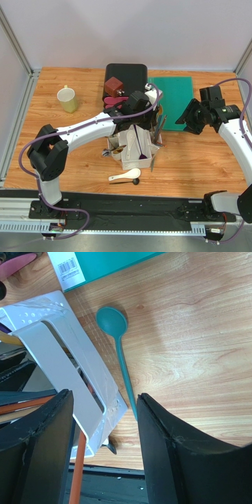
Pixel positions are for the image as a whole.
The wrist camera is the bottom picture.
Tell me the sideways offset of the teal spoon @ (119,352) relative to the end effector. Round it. Right 2 centimetres.
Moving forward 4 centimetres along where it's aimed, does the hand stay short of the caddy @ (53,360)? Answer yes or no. Yes.
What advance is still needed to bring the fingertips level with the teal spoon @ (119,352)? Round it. 14 centimetres.
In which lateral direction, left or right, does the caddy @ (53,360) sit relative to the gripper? Left.
